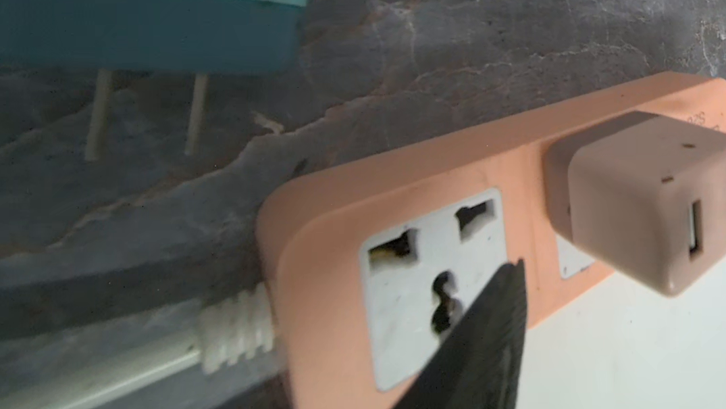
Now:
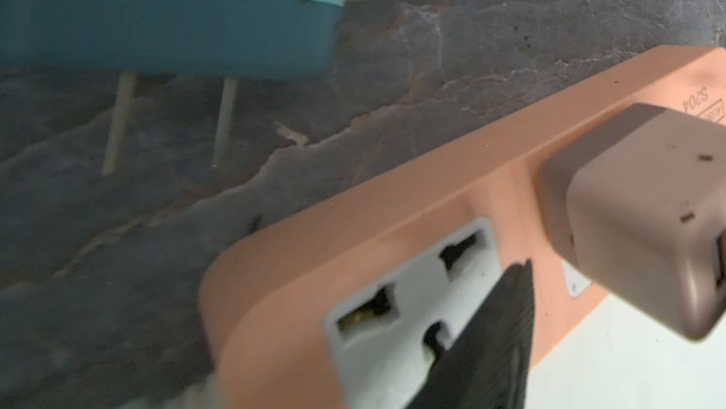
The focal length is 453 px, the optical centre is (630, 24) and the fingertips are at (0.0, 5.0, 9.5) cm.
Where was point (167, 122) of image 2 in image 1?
[150, 112]
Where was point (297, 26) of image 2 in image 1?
[259, 26]
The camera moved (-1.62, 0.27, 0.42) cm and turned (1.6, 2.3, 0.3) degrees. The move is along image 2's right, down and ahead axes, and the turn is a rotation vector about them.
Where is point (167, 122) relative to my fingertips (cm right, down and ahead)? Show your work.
Same point in image 1: (150, 112)
Lens distortion: small
Corrected for the turn = (150, 112) rotated by (-1.6, -2.3, -0.3) degrees = (107, 132)
Shift in x = 107 - 167 = -60 px
Pixels from centre = 107 - 630 = -523 px
Depth = (focal length × move right - pixels from centre × move ahead) / shift = (453 × (-1.62) - (-523) × 0.42) / (-60) = (-733.86 - (-219.66)) / (-60) = -514.2 / (-60) = 8.6 cm
Right of the camera ≈ -8.8 cm
Down from the camera ≈ 1.7 cm
Offset = (right, down, depth) - fingertips = (-8.8, 1.7, 8.6) - (0.0, 5.0, 9.5) = (-8.8, -3.3, -0.9) cm
Between the fingers? no
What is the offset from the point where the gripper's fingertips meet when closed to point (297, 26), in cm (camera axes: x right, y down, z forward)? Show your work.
Same point in image 1: (259, 26)
Lens distortion: small
Corrected for the turn = (259, 26) rotated by (-1.6, -2.3, -0.3) degrees = (227, 41)
Shift in x = 227 - 297 = -70 px
Pixels from centre = 227 - 630 = -403 px
Depth = (focal length × move right - pixels from centre × move ahead) / shift = (453 × (-1.62) - (-403) × 0.42) / (-70) = (-733.86 - (-169.26)) / (-70) = -564.6 / (-70) = 8.1 cm
Right of the camera = (x - centre x) × depth / focal length = (297 - 630) × 8.1 / 453 = -6.0 cm
Down from the camera = (y - centre y) × depth / focal length = (26 - 24) × 8.1 / 453 = 0.0 cm
Offset = (right, down, depth) - fingertips = (-6.0, 0.0, 8.1) - (0.0, 5.0, 9.5) = (-6.0, -5.0, -1.4) cm
Between the fingers? no
